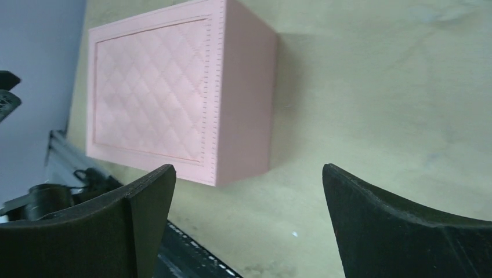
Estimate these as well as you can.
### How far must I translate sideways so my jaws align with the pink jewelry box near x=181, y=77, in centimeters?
6.5 cm to the left.

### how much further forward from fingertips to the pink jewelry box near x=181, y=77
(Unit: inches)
4.7 in.

